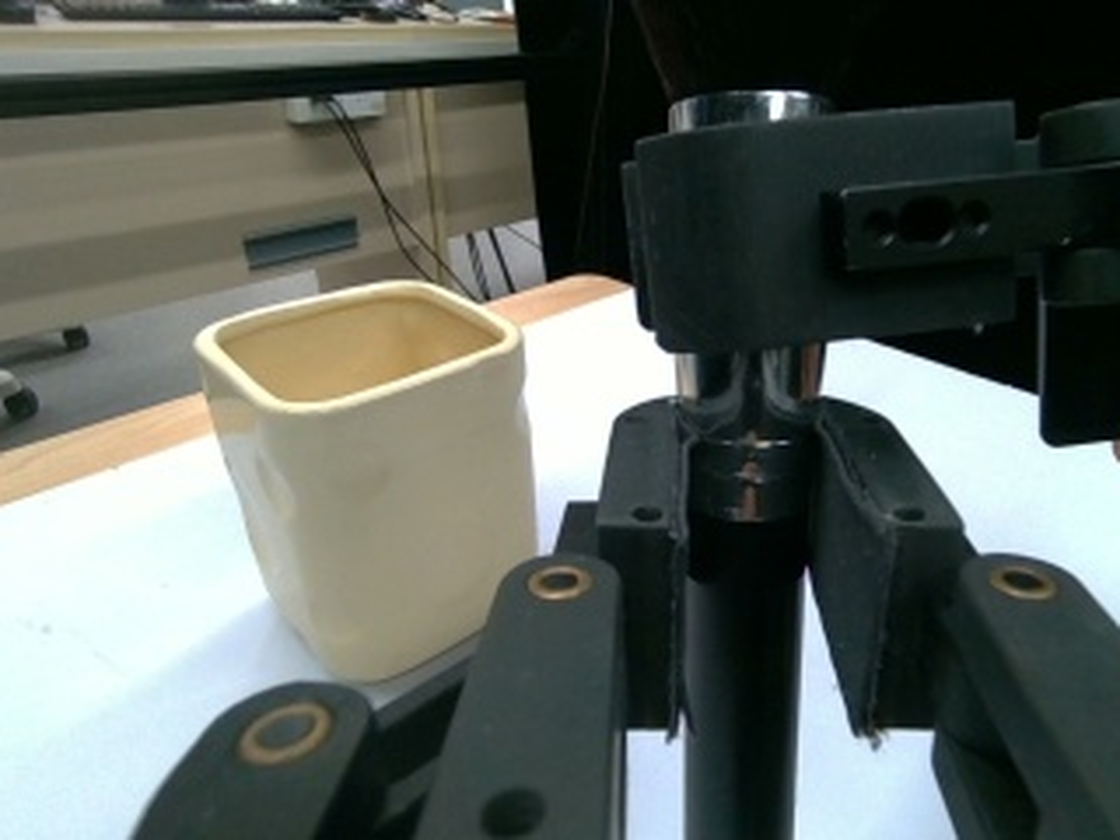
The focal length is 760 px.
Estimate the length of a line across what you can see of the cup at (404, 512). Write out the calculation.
Physical span ≈ 12.9 cm
Edges: (342, 293), (444, 650)
Span in the image = √((444 − 342)² + (650 − 293)²) = 371 px
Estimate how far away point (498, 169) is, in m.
1.62
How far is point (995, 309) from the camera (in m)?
0.07
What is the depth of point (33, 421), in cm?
150.1
